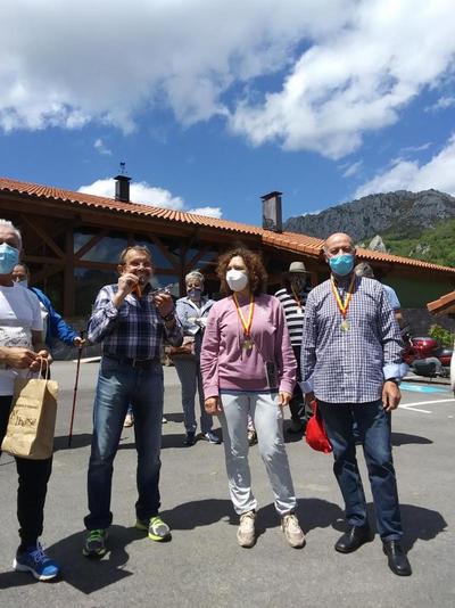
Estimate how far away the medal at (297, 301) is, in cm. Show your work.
Opposite edges: (294, 286), (301, 312)
True span ≈ 28.6 cm
Apparent span = √((301 − 294)² + (312 − 286)²) = 27 px
Focal length ≈ 460 px
Depth = focal length × true span ÷ apparent span = 460 × 28.6 ÷ 27 = 487.3 cm
